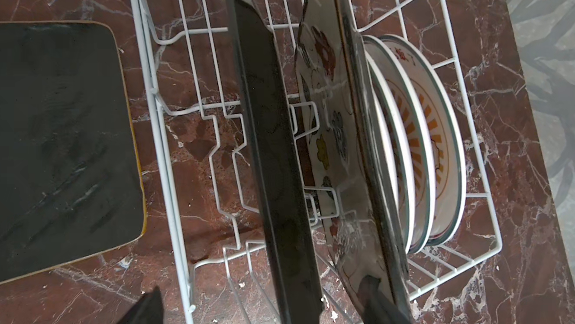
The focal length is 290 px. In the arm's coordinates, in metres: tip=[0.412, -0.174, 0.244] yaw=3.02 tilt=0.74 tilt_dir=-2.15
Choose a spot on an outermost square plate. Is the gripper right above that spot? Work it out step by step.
Outermost square plate: at (266, 134)
Spot straight below the gripper: (177, 233)
Error right in the picture ≈ 0.011 m
Error up in the picture ≈ 0.059 m
Picture right, in the arm's axes = (cos(yaw), sin(yaw)) = (cos(3.02), sin(3.02)) = (-0.993, 0.121)
Picture up, in the arm's axes = (-sin(yaw), cos(yaw)) = (-0.121, -0.993)
Move = error right × picture right + error up × picture up = 0.011 × (-0.993, 0.121) + 0.059 × (-0.121, -0.993) = (-0.018, -0.057) m
Goal = tip + move = (0.412, -0.174) + (-0.018, -0.057) = (0.394, -0.231) m
Length of the move = √((-0.018)² + (-0.057)²) = 0.060 m
Lined up (within 0.02 m)? 0.060 ≥ 0.02, so no
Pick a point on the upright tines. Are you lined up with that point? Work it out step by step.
Upright tines: at (218, 131)
Spot straight below the gripper: (177, 233)
Error right in the picture ≈ 0.040 m
Error up in the picture ≈ 0.104 m
Picture right, in the arm's axes = (cos(yaw), sin(yaw)) = (cos(3.02), sin(3.02)) = (-0.993, 0.121)
Picture up, in the arm's axes = (-sin(yaw), cos(yaw)) = (-0.121, -0.993)
Move = error right × picture right + error up × picture up = 0.040 × (-0.993, 0.121) + 0.104 × (-0.121, -0.993) = (-0.052, -0.098) m
Goal = tip + move = (0.412, -0.174) + (-0.052, -0.098) = (0.360, -0.272) m
Length of the move = √((-0.052)² + (-0.098)²) = 0.111 m
Lined up (within 0.02 m)? 0.111 ≥ 0.02, so no
